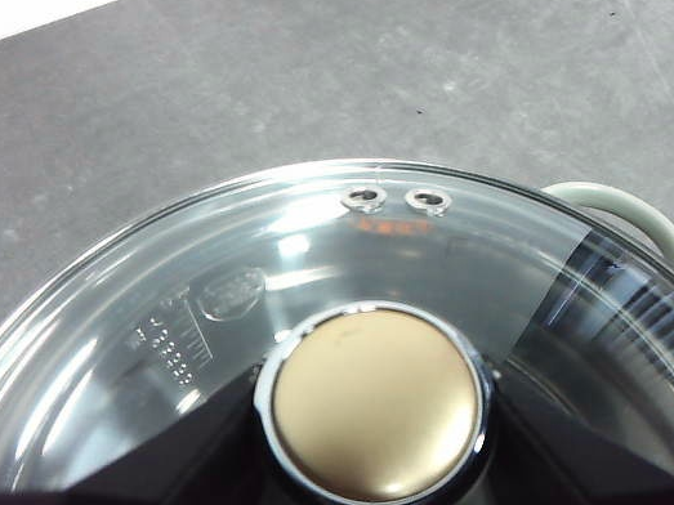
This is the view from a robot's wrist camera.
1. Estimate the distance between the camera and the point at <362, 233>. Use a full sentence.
The estimated depth of the point at <362, 233> from the camera is 19 cm.
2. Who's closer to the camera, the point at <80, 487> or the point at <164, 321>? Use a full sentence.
Of the point at <80, 487> and the point at <164, 321>, the lower depth value goes to the point at <80, 487>.
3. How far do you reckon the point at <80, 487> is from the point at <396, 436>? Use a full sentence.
The estimated distance from the point at <396, 436> to the point at <80, 487> is 5 cm.
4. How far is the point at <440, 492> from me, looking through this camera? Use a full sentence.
From the lens, the point at <440, 492> is about 9 cm away.
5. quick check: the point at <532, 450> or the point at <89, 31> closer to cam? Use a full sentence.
Between the point at <532, 450> and the point at <89, 31>, the one that comes first in depth is the point at <532, 450>.
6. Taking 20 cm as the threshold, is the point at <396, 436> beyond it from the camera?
no
